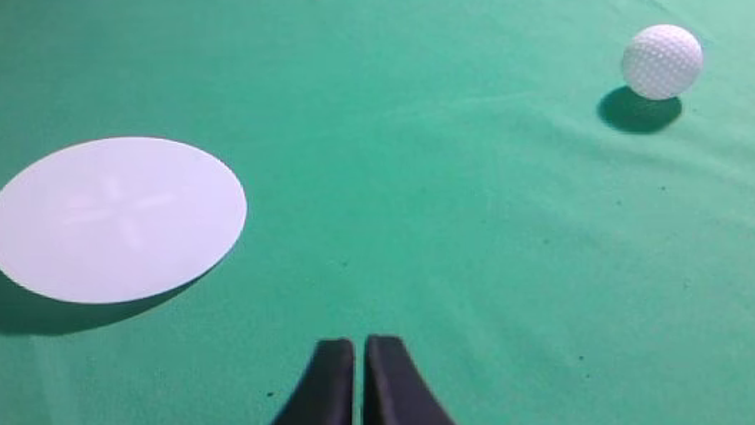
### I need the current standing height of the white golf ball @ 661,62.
3.9 cm

